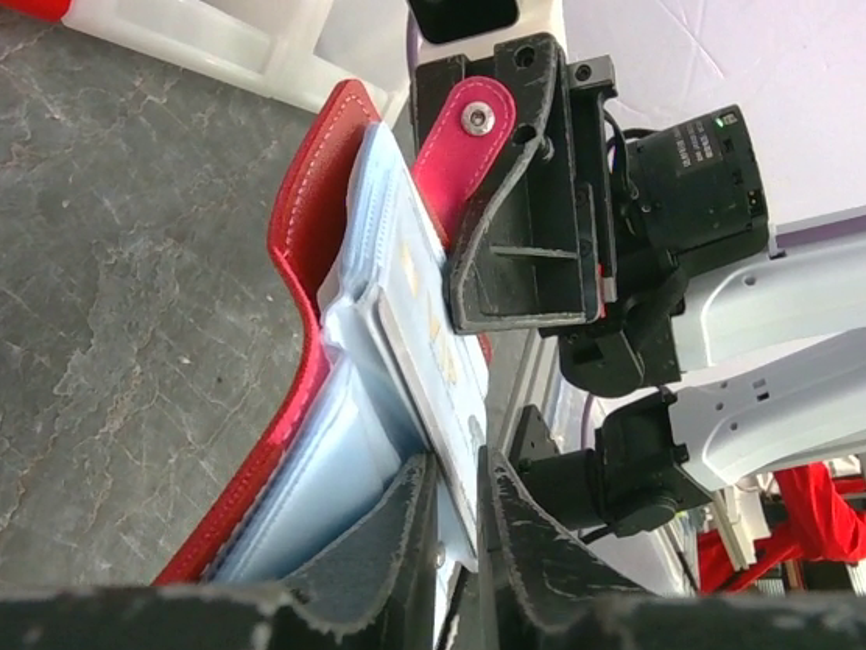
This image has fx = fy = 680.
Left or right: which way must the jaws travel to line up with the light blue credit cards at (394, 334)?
Left

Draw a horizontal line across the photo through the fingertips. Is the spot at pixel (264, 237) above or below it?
Above

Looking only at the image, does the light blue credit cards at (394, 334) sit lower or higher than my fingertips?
Higher

